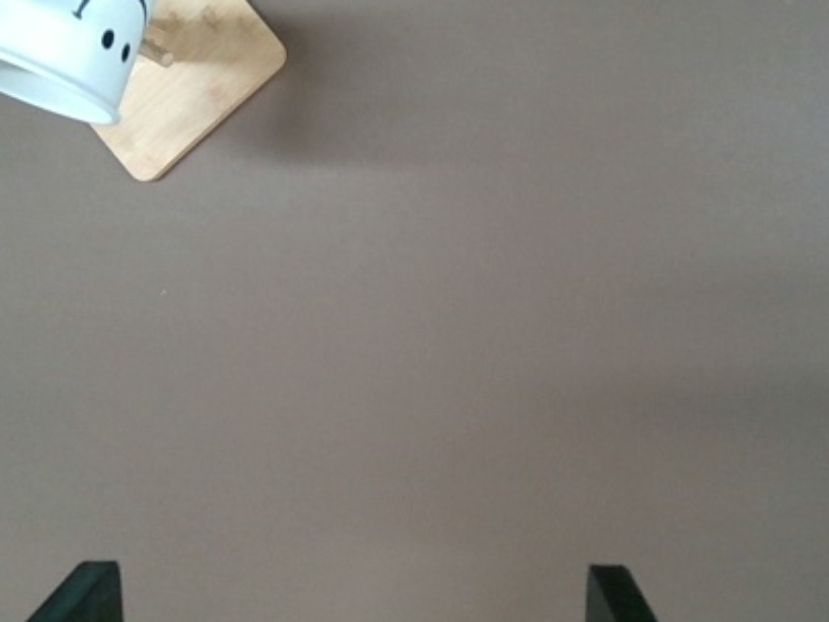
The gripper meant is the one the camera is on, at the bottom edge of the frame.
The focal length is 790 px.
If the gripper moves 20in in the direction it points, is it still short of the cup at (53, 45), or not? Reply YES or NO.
NO
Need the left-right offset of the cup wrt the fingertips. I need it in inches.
5.6 to the left
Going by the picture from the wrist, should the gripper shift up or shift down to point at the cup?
up
